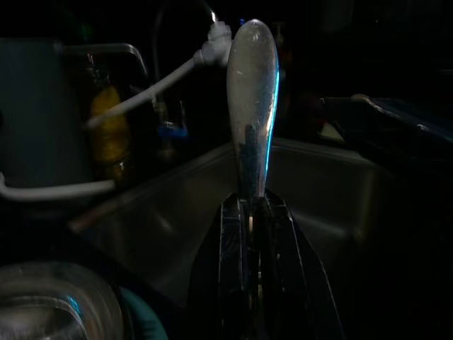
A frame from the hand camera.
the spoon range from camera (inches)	4
